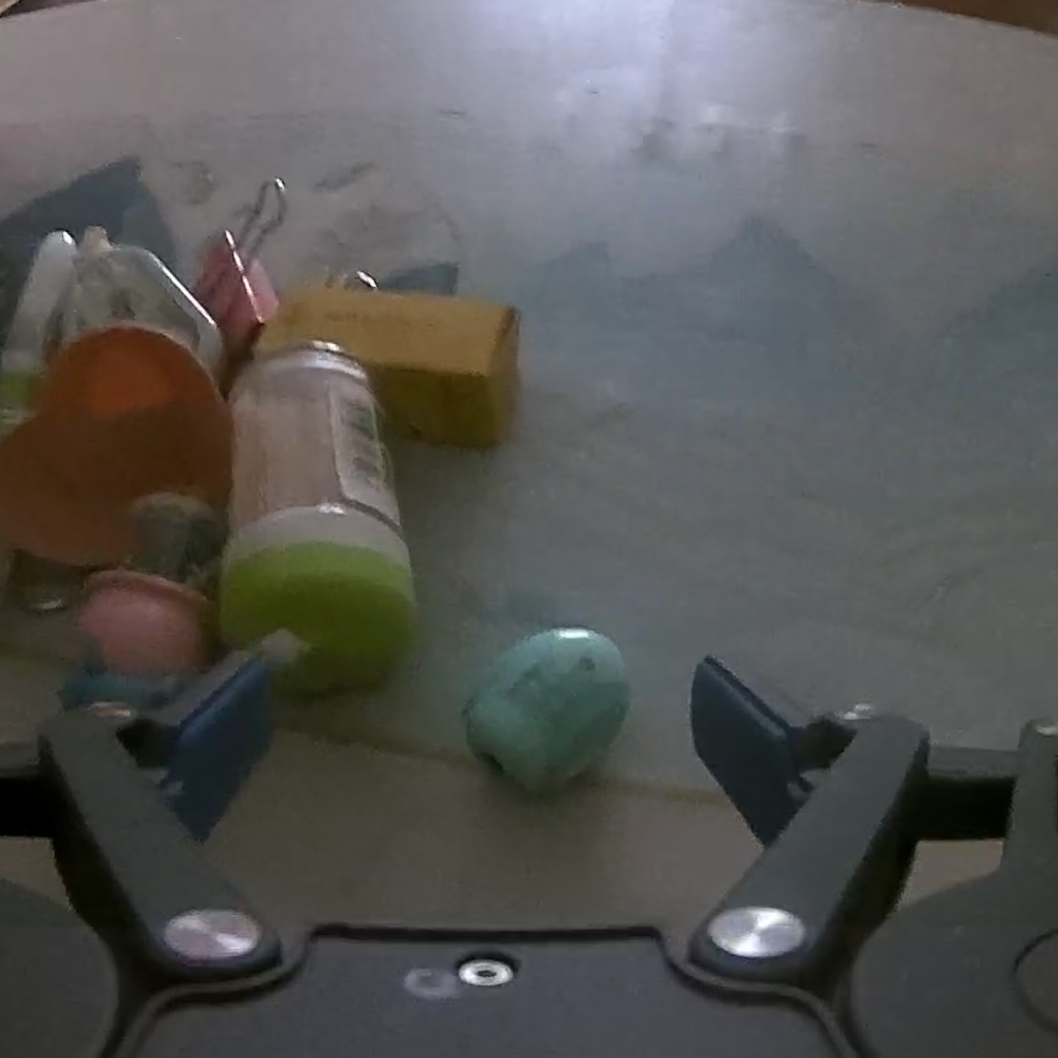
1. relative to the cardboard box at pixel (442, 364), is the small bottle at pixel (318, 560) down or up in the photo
Down
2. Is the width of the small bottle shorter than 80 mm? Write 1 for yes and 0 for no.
1
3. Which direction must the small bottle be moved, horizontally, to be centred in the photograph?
Right
